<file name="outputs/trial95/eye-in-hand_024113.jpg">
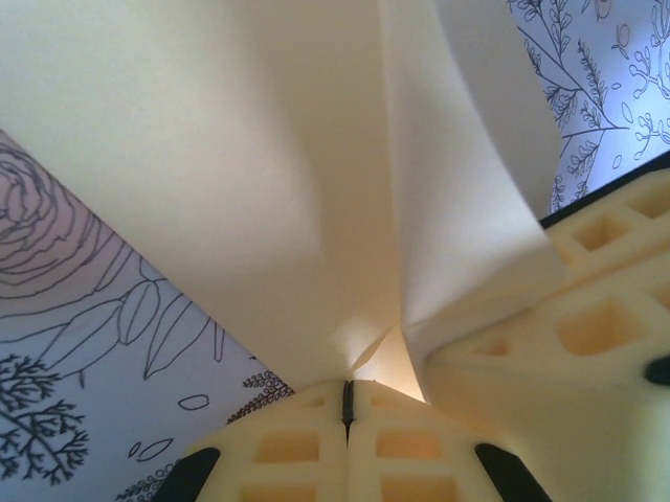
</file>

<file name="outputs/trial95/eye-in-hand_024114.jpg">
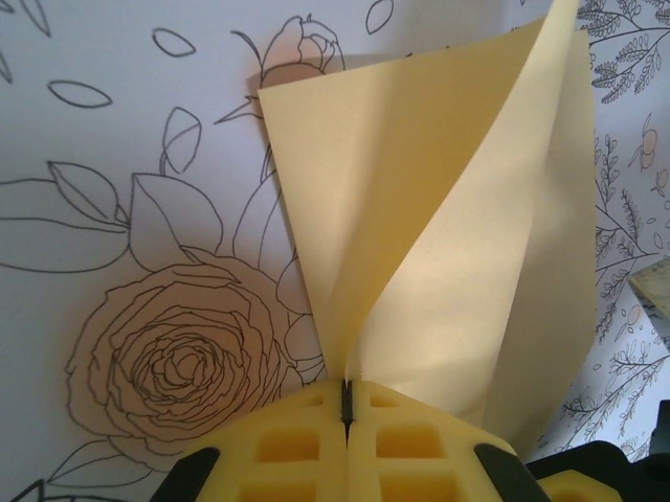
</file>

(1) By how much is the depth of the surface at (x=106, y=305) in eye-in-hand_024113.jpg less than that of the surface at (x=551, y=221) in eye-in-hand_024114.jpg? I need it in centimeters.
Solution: 5.4
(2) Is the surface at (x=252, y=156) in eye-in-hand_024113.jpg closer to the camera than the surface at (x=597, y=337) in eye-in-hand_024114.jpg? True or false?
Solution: True.
